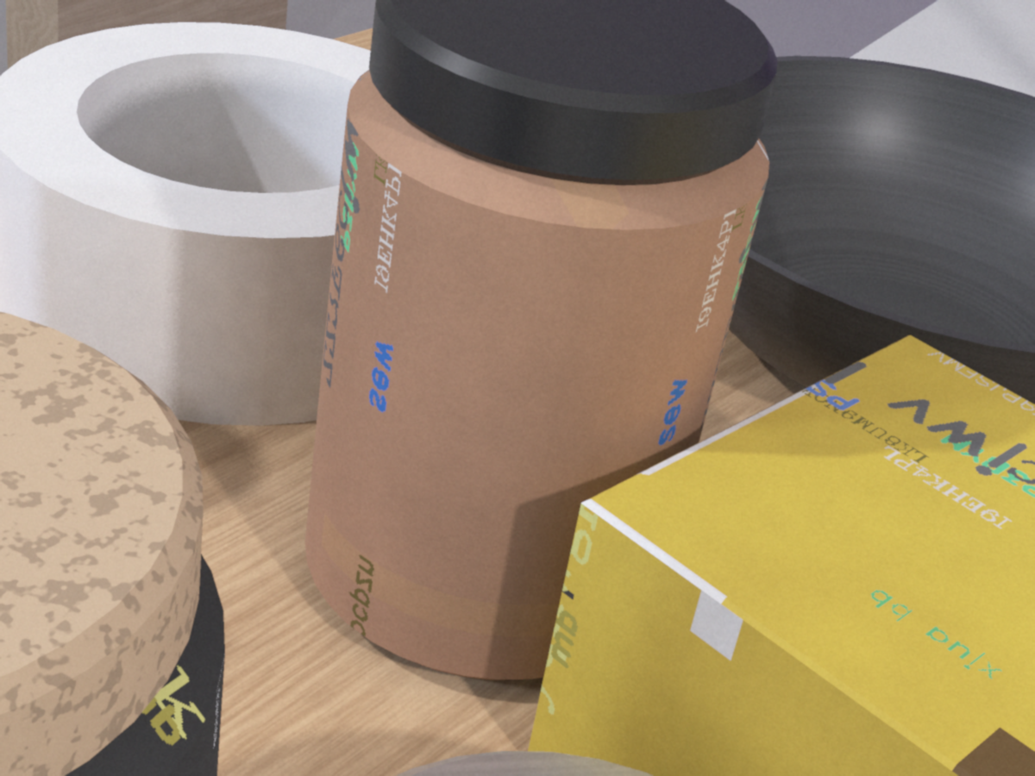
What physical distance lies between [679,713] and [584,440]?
47 millimetres

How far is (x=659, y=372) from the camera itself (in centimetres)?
26.4

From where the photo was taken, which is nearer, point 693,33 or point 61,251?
point 693,33

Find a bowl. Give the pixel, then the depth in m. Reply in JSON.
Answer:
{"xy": [893, 222], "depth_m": 0.467}

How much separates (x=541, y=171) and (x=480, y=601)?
83 millimetres

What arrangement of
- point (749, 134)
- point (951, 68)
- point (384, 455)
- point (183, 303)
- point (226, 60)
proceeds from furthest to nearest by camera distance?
point (951, 68), point (226, 60), point (183, 303), point (384, 455), point (749, 134)

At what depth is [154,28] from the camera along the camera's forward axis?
41.4 centimetres

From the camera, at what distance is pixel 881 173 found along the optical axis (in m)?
0.470

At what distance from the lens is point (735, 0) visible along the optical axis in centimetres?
287.9

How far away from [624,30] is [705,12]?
2.0 centimetres

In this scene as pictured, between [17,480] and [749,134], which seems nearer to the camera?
[17,480]

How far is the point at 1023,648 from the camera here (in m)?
0.239

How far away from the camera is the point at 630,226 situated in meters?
0.244

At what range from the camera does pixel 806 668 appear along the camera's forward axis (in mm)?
230

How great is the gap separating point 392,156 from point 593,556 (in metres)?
0.071

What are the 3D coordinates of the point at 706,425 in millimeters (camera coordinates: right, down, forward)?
(46, 9, 386)

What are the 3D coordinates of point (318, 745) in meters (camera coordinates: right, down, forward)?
(-0.035, 0.063, 0.282)

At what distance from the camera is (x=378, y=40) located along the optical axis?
25.4 cm
